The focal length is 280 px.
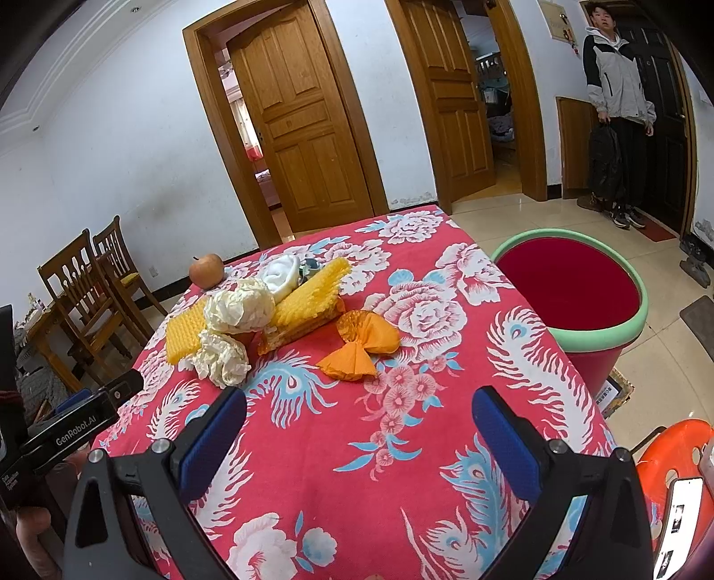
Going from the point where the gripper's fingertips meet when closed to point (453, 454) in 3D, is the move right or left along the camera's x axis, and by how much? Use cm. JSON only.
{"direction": "right", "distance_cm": 5.9}

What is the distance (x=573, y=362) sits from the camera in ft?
0.690

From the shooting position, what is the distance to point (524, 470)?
6.1 centimetres

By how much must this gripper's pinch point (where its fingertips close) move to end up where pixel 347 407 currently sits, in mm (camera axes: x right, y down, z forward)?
(-9, 37, 71)

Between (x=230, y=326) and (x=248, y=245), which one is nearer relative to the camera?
(x=230, y=326)

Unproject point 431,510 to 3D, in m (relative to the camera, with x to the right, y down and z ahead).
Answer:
(0.042, 0.115, 0.122)

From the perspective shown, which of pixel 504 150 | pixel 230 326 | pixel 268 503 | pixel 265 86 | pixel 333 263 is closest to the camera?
pixel 268 503

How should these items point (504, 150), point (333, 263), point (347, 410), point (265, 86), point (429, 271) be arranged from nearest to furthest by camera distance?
1. point (347, 410)
2. point (333, 263)
3. point (429, 271)
4. point (265, 86)
5. point (504, 150)

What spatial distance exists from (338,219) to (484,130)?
1.594 meters

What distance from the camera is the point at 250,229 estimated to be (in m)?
1.843

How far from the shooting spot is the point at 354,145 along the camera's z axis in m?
1.677

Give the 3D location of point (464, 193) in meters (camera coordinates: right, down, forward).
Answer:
(0.904, -0.993, 2.060)

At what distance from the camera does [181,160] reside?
1445mm

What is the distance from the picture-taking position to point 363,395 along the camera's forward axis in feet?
0.674

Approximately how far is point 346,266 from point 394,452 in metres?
0.178

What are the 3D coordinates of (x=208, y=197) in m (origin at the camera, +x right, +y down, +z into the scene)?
(-1.082, -0.819, 1.650)

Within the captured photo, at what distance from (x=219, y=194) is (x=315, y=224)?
0.857 m

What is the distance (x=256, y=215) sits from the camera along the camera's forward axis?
1.783 meters

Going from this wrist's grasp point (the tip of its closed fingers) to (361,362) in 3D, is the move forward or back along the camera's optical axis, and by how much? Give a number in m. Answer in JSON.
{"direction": "forward", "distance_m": 0.085}

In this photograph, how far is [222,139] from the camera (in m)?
1.406

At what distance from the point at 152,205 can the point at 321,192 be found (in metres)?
1.412

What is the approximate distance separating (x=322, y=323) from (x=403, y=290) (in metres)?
0.096

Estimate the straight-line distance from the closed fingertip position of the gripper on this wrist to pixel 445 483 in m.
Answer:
0.084

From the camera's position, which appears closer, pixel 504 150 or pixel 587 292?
pixel 587 292

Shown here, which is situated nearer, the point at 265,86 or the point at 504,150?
the point at 265,86

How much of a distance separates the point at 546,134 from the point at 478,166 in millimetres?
742

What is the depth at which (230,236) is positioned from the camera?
185.9 centimetres
